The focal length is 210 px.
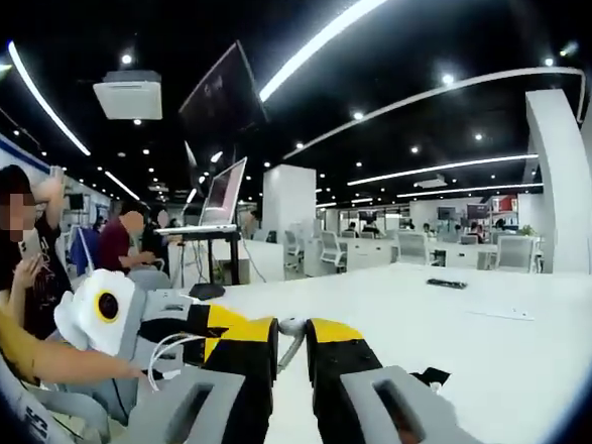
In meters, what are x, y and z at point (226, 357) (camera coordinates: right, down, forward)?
(-0.027, 0.052, 0.067)

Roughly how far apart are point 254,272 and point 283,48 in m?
2.424

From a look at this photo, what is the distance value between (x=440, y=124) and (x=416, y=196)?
2.474 metres

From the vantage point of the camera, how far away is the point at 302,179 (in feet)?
16.312

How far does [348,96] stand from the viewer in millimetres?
2609

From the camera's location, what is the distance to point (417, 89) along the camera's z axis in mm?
2097

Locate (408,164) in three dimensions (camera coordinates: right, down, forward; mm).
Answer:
(2659, -1353, 4402)

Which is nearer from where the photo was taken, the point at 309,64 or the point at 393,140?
the point at 309,64

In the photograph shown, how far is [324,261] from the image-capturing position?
3.448 meters

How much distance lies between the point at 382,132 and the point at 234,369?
4.139 m

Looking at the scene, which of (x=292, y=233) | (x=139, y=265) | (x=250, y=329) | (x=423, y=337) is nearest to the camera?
(x=250, y=329)

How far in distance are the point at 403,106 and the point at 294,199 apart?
9.972 ft

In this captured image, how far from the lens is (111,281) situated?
14.0 cm

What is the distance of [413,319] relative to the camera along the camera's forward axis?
36.0cm

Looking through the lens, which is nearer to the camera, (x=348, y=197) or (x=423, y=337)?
(x=423, y=337)

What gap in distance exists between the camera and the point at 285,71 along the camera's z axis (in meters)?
1.831

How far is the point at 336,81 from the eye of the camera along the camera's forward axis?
2331 mm

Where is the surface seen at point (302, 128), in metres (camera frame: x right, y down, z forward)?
(0.115, -1.707, 3.643)

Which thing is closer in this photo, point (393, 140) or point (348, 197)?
point (393, 140)

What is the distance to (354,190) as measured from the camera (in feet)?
17.225

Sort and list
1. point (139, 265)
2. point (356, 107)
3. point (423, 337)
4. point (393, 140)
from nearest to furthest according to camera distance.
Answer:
point (423, 337) → point (139, 265) → point (356, 107) → point (393, 140)

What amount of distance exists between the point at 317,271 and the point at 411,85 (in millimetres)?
3362

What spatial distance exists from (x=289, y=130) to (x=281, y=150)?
34.90 inches
